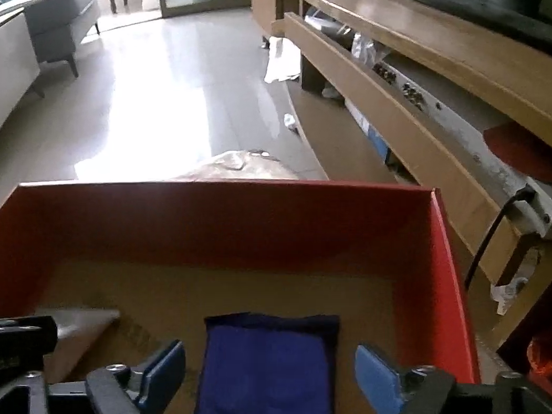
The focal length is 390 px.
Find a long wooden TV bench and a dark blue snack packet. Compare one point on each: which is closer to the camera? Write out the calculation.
Long wooden TV bench: pixel (458, 78), depth ≈ 25.4 cm
Dark blue snack packet: pixel (266, 385), depth ≈ 19.1 cm
Comparison: 19.1 < 25.4
Closer: dark blue snack packet
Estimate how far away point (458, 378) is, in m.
0.14
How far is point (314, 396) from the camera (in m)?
0.19
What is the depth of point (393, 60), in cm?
42.1
